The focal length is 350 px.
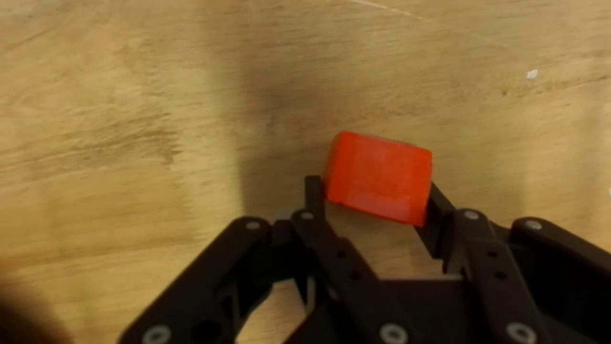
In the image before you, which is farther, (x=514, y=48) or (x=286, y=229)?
(x=514, y=48)

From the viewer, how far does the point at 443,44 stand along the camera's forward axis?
6.37 inches

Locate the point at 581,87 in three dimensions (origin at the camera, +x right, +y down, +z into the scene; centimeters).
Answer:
(13.0, -4.1, 16.7)

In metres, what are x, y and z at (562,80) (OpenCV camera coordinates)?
(0.120, -0.044, 0.166)

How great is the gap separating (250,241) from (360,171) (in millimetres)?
56

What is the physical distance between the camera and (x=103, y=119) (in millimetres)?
171

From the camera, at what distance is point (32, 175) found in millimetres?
179

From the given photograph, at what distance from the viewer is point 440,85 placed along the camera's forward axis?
0.546 ft

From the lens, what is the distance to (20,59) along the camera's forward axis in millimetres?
164

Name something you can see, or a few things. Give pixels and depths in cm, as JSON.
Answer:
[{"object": "orange block", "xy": [379, 178], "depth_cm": 14.1}]

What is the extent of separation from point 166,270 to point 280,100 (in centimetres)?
11.2

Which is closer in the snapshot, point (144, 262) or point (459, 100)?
point (459, 100)

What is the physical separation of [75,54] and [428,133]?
17.2 centimetres

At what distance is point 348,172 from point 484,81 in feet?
0.27

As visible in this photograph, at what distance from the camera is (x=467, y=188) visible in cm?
18.0

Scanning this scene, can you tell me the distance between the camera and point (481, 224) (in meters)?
0.12

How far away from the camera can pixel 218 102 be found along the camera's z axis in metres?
0.17

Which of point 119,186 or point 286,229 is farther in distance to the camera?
point 119,186
